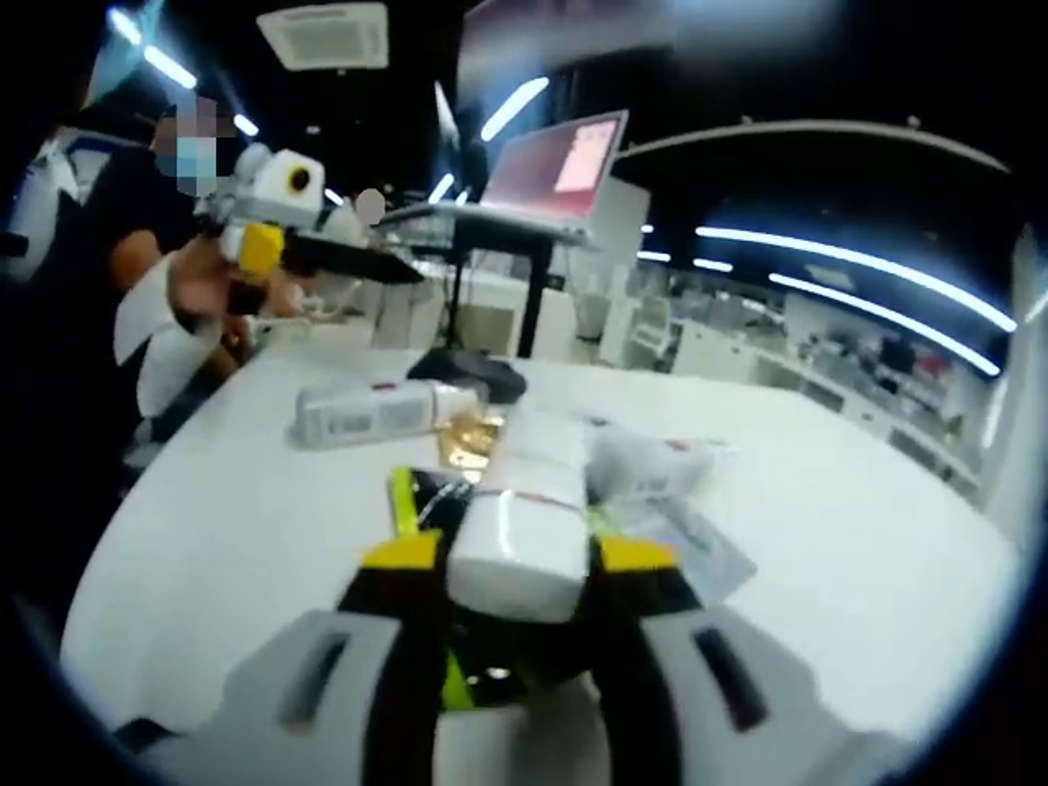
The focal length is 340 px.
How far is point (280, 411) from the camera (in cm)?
19.2
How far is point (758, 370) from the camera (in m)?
2.137
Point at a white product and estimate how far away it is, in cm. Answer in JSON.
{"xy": [339, 413], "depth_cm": 16.7}
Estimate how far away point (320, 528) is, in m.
0.117
